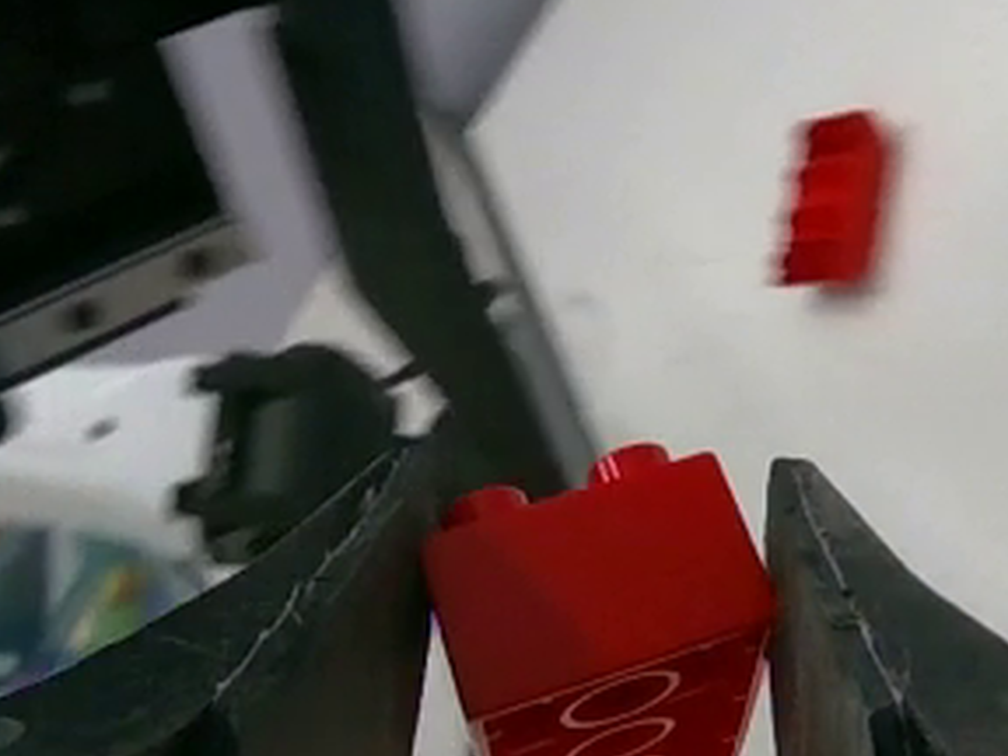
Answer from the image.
What's the depth to the red lego brick at <838, 208>?
About 47.4 centimeters.
Check whether the width of the red lego brick at <838, 208> is under 5.7 centimeters. (yes/no)
yes
how long is the red lego brick at <838, 208>
6.1 centimeters.
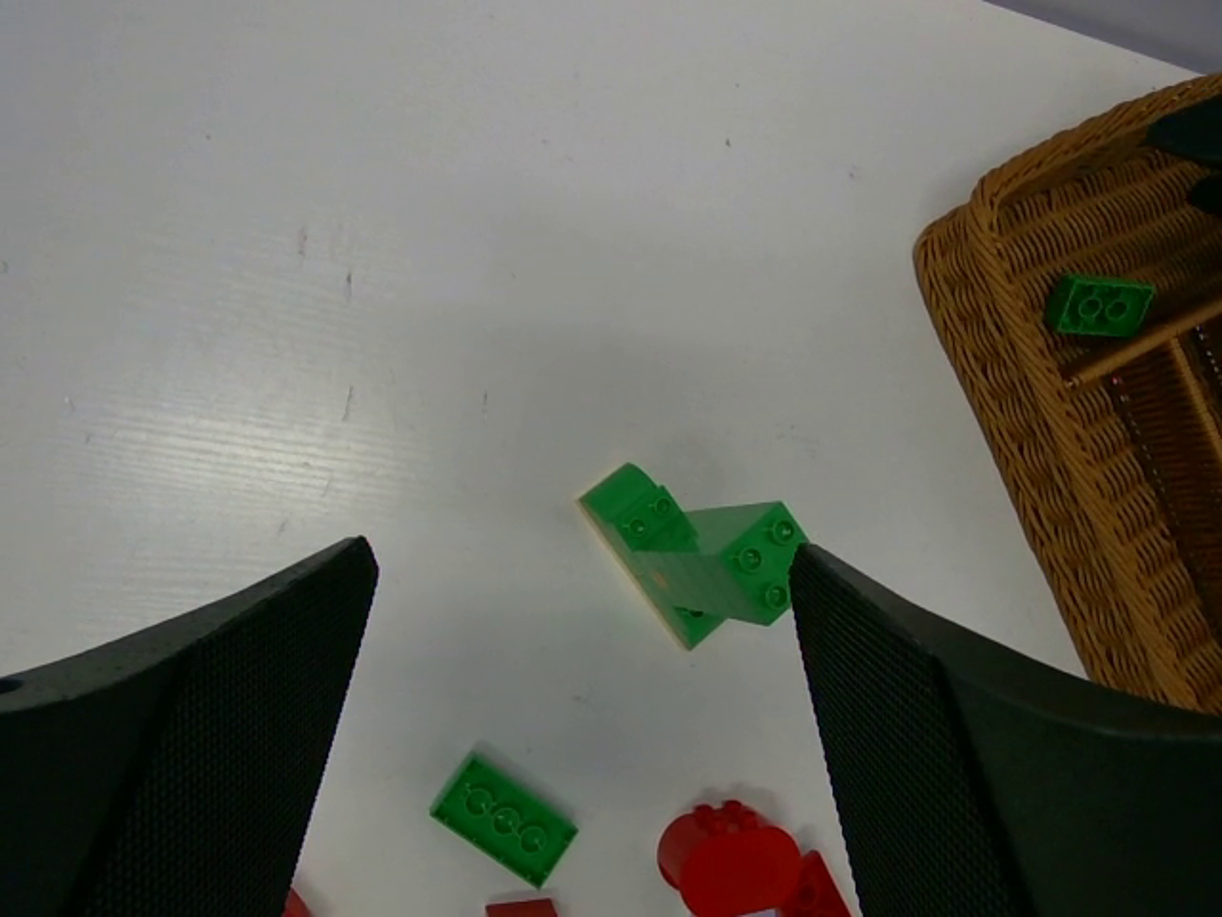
What's the depth to the wicker tray at <1135, 400>?
About 45.9 centimeters.
Check whether the width of the green lego at <489, 810> is under 5 centimeters. (yes/no)
yes
how long is the green lego at <489, 810>
6.4 centimeters.
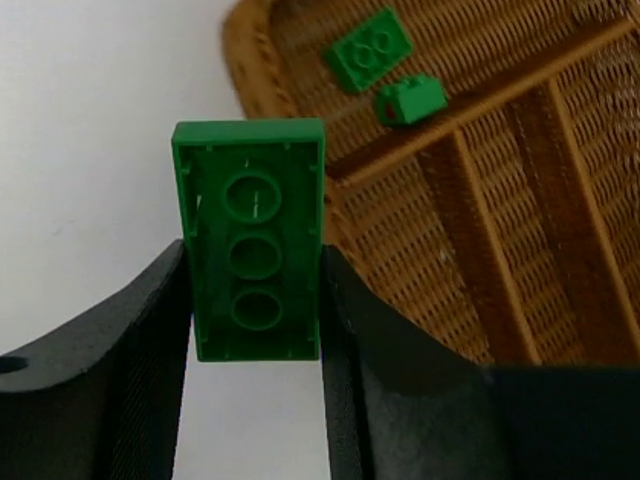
What's the depth to the small green brick at <402, 103>?
About 36.0 centimeters.
how long is the small green brick at <402, 103>
4.4 centimeters.
